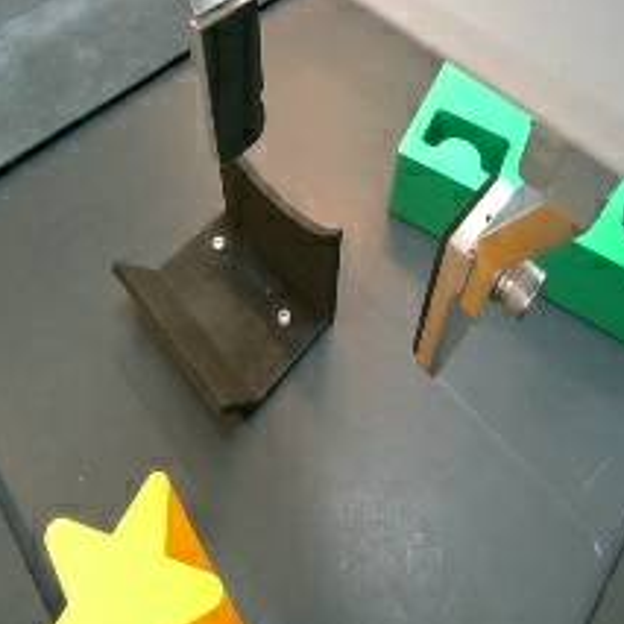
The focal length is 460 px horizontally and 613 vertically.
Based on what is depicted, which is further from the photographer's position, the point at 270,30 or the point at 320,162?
the point at 270,30

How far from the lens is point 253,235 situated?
1.192 feet

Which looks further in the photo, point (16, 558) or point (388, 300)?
point (388, 300)

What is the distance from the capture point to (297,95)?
0.46 meters

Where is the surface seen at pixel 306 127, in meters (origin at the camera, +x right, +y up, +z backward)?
(-0.006, 0.133, -0.440)

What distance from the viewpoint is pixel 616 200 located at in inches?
13.22

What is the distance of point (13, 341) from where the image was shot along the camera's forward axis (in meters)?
0.33

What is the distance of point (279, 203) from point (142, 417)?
14.5 cm

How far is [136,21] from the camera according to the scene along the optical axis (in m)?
0.46

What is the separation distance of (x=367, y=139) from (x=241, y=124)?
1.003ft

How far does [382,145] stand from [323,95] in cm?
7.8

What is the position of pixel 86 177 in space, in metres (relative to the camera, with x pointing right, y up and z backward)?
(-0.203, 0.091, -0.407)

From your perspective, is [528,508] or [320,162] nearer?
[528,508]

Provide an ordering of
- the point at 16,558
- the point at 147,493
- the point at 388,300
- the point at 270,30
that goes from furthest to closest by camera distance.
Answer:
1. the point at 270,30
2. the point at 388,300
3. the point at 16,558
4. the point at 147,493

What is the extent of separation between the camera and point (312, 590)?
26.2 centimetres

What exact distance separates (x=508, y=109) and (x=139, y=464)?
0.35 m

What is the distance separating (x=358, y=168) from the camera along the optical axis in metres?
0.42

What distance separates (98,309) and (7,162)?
0.526 feet

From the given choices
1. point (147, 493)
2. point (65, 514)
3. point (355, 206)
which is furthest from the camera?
point (355, 206)

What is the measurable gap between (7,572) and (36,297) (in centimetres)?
16.2

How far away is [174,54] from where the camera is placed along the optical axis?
0.48 meters

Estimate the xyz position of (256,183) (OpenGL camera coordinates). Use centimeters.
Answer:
(-4.0, 6.9, -32.6)

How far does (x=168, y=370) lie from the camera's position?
0.32 metres
